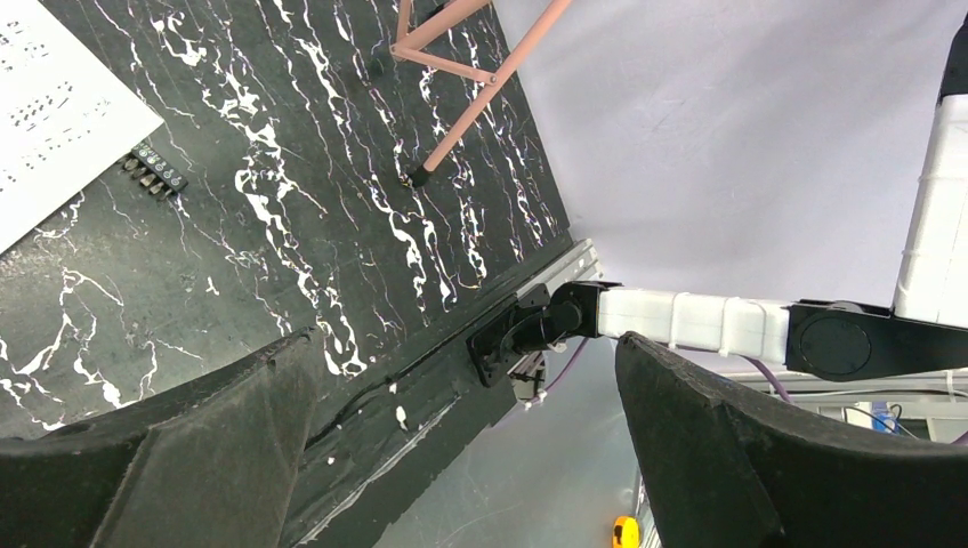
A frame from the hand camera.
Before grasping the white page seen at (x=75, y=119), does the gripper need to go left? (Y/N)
Y.

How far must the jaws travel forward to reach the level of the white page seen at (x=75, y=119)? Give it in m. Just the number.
0.202

